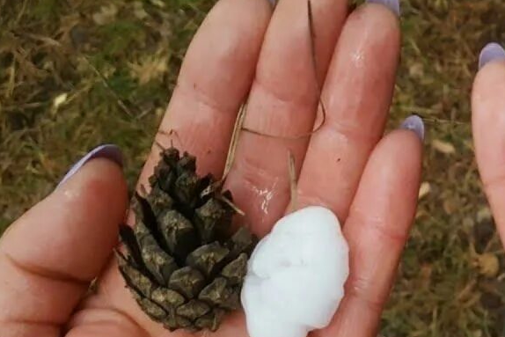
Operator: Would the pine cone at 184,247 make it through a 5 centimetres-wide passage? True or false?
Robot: true
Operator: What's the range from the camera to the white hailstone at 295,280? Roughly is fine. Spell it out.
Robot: thirty-two centimetres
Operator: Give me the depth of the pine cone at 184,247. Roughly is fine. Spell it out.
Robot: thirty-two centimetres
